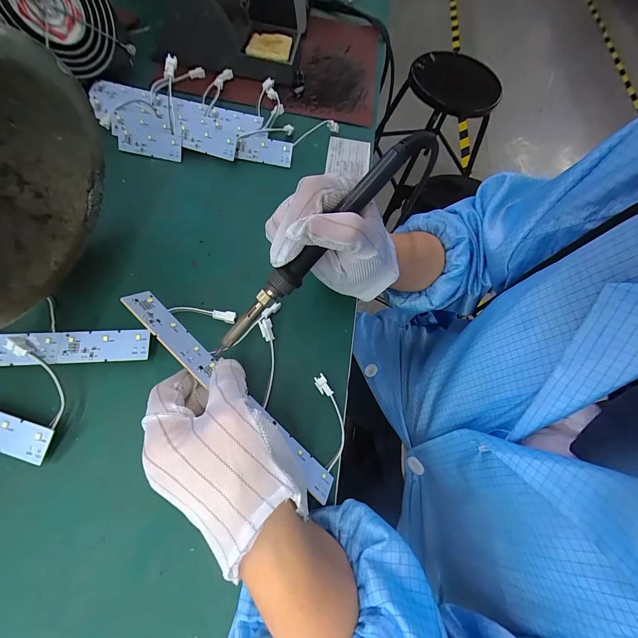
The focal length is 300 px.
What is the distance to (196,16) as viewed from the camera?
1.281ft

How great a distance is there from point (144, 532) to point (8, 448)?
10.9 centimetres

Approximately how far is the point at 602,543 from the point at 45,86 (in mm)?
389

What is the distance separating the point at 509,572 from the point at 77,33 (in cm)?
62.2

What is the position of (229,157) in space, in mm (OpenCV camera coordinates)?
(-98, -175, 327)

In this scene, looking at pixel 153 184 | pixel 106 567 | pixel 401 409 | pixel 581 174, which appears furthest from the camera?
pixel 401 409

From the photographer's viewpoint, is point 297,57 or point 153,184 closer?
point 153,184

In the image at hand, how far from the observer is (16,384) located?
0.227 meters

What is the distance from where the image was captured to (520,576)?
197 millimetres

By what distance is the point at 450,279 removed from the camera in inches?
12.04

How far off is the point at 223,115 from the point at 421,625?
0.461 m

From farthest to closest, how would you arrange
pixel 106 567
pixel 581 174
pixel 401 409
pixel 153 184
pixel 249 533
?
1. pixel 401 409
2. pixel 153 184
3. pixel 581 174
4. pixel 106 567
5. pixel 249 533

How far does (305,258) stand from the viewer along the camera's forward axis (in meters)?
0.201

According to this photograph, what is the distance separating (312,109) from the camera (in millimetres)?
388

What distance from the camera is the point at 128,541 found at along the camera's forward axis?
202mm

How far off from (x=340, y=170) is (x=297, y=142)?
0.189ft

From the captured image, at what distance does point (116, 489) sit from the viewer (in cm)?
21.2

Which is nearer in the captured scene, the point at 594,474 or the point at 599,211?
the point at 594,474

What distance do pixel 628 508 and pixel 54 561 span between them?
1.062 feet

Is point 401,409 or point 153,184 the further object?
point 401,409

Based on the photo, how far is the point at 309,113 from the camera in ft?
1.269

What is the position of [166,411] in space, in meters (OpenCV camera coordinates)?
(-0.090, 0.055, 0.178)

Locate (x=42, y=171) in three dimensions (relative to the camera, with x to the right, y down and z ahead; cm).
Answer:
(-21.7, -11.6, 23.6)
